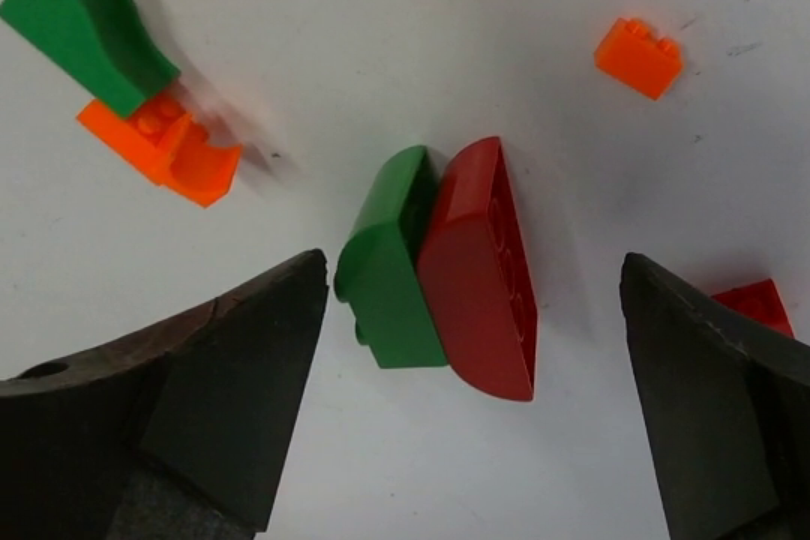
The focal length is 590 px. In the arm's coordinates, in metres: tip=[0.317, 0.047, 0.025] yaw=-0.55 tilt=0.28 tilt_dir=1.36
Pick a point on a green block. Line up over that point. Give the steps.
Green block: pixel (71, 6)
Spot straight below the gripper: (470, 265)
Offset right in the picture ≈ -0.082 m
Offset up in the picture ≈ 0.063 m
Picture right, in the arm's axes = (cos(yaw), sin(yaw)) = (cos(-0.55), sin(-0.55)) = (0.853, -0.523)
Picture up, in the arm's axes = (-sin(yaw), cos(yaw)) = (0.523, 0.853)
Move = offset right × picture right + offset up × picture up = -0.082 × (0.853, -0.523) + 0.063 × (0.523, 0.853) = (-0.037, 0.097) m
New position = tip + move = (0.317, 0.047) + (-0.037, 0.097) = (0.280, 0.144) m
Distance to move = √((-0.037)² + 0.097²) = 0.104 m
Already lined up (within 0.02 m)? 0.104 ≥ 0.02, so no
